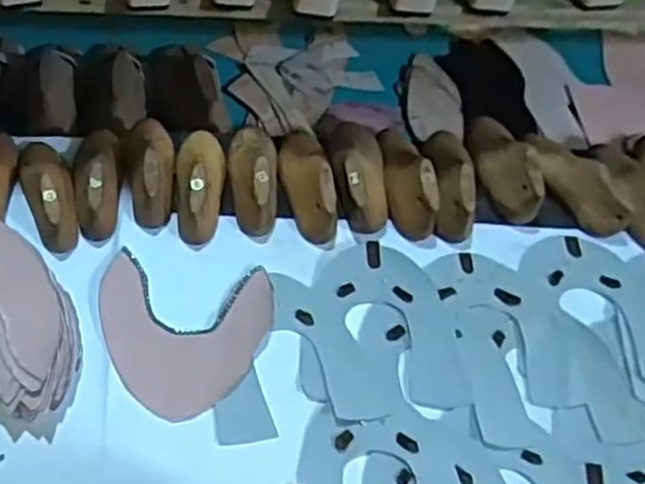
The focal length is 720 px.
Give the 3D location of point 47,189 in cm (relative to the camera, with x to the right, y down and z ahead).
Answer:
(-26.7, -5.2, 66.7)

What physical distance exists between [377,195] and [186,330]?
0.24m

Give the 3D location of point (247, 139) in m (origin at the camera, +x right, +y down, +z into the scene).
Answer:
(-0.085, -0.108, 0.787)

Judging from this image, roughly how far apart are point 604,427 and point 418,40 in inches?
27.00

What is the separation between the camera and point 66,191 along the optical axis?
0.71 m

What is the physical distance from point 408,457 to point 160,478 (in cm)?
21.6

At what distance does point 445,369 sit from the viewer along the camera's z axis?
2.332 feet

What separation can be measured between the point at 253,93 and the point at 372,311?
0.45 metres

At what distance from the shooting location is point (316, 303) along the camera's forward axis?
2.355 ft

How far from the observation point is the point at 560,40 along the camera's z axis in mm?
1240

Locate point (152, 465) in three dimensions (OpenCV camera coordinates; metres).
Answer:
(-0.145, 0.193, 0.591)

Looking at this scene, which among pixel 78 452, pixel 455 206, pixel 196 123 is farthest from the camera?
pixel 196 123

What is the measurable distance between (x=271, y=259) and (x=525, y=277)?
0.25 metres

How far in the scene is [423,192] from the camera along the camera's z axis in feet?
2.52

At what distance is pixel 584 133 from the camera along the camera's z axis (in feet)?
3.68

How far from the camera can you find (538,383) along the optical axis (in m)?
0.72

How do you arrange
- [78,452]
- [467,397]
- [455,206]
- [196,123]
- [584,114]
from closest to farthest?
[78,452], [467,397], [455,206], [196,123], [584,114]

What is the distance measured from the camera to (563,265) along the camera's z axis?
81.6cm

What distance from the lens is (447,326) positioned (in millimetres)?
736

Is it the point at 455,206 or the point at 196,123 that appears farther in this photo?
the point at 196,123

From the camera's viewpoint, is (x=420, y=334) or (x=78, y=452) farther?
(x=420, y=334)

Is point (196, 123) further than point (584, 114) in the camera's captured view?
No

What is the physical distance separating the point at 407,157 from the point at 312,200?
0.364 ft
